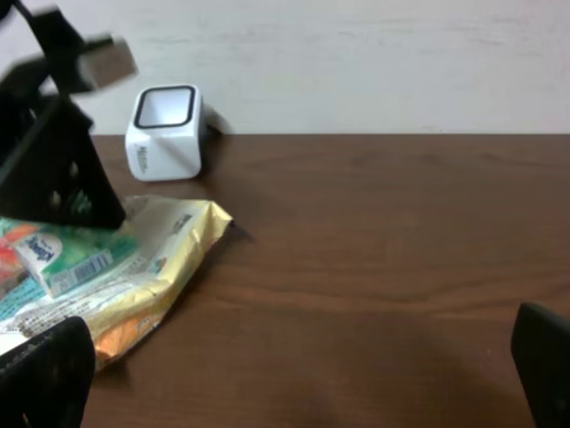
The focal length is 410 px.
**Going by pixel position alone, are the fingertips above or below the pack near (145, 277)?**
below

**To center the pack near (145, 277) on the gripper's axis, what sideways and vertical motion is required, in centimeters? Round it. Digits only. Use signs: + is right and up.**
(-11, -11)

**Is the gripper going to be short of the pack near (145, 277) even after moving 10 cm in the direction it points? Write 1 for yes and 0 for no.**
1

